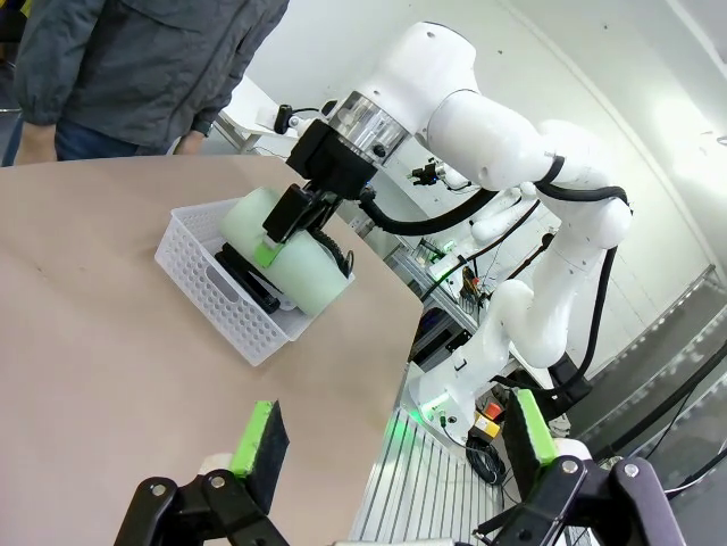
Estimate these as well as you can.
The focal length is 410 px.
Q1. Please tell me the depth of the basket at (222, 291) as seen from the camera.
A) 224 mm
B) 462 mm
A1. B

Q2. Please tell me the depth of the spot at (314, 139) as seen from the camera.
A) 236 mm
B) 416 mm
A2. B

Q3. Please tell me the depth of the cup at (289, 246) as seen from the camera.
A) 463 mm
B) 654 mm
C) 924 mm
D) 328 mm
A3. A

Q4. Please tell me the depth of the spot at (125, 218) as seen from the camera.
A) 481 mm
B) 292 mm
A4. A

